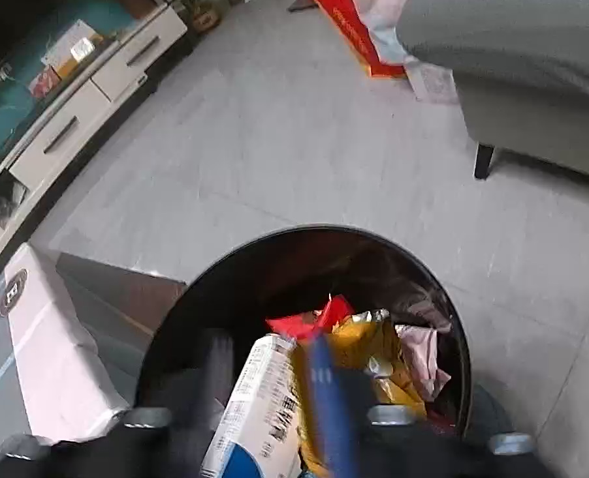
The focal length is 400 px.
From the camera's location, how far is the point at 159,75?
2.043 m

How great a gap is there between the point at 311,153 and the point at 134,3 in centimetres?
170.5

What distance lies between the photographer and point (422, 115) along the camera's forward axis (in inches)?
36.88

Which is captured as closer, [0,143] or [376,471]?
[376,471]

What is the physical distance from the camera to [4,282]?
54.1 cm

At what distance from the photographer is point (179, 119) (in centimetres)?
160.7

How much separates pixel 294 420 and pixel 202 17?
246.1 cm

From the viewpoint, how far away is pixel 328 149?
1.026 m

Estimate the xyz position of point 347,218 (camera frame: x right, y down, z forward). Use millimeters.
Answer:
(113, -43, 859)

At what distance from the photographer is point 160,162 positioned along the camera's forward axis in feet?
4.735

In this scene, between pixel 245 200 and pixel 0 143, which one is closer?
pixel 245 200

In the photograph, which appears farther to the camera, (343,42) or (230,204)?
(343,42)

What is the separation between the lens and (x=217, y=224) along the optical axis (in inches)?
41.75

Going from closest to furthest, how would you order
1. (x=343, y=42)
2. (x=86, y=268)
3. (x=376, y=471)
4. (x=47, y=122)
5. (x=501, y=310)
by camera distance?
1. (x=376, y=471)
2. (x=501, y=310)
3. (x=86, y=268)
4. (x=343, y=42)
5. (x=47, y=122)

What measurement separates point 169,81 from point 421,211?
171.3 cm

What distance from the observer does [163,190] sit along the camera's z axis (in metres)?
1.310

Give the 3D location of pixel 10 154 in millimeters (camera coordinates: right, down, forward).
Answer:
(-1344, -406, 1544)

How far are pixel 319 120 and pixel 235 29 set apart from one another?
127.5 centimetres

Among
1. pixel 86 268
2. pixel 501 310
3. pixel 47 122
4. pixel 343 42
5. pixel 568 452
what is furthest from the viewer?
pixel 47 122

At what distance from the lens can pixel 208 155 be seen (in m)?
1.296

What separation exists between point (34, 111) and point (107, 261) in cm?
113.9

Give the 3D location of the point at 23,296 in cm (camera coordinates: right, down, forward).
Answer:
(-37.8, 8.1, 47.0)

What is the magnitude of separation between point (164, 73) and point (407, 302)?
86.00 inches
